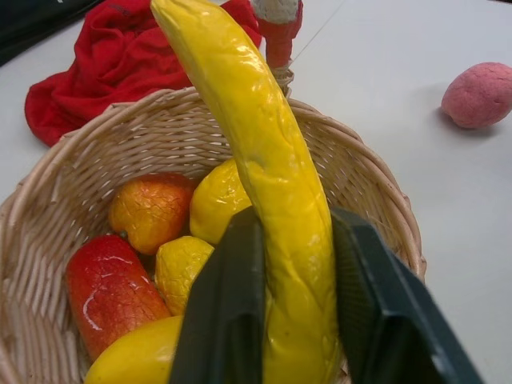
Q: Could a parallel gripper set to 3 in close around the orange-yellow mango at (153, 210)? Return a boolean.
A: true
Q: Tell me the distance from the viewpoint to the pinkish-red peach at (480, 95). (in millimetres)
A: 282 mm
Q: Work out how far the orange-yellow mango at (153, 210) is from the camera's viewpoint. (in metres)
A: 0.208 m
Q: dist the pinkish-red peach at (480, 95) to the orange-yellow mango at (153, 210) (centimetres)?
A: 29.7 cm
